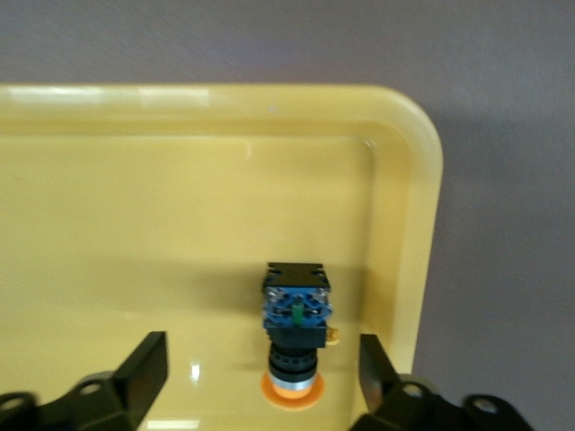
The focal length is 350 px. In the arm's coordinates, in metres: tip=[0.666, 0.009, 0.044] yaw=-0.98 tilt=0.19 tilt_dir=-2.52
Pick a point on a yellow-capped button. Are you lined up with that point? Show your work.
Yellow-capped button: pixel (296, 337)
Where the gripper would land: (268, 319)
Gap right in the picture ≈ 0.015 m
Gap up in the picture ≈ -0.009 m
Picture right, in the arm's axes = (cos(yaw), sin(yaw)) = (cos(-0.98), sin(-0.98)) = (0.557, -0.830)
Picture up, in the arm's axes = (-sin(yaw), cos(yaw)) = (0.830, 0.557)
Move = gap right · picture right + gap up · picture up = 0.015 · (0.557, -0.830) + (-0.009) · (0.830, 0.557) = (0.001, -0.017) m
Goal = tip + move = (0.666, 0.009) + (0.001, -0.017) = (0.667, -0.008) m
Distance to move = √(0.001² + (-0.017)²) = 0.017 m
Lined up (within 0.02 m)? 0.017 < 0.02, so yes
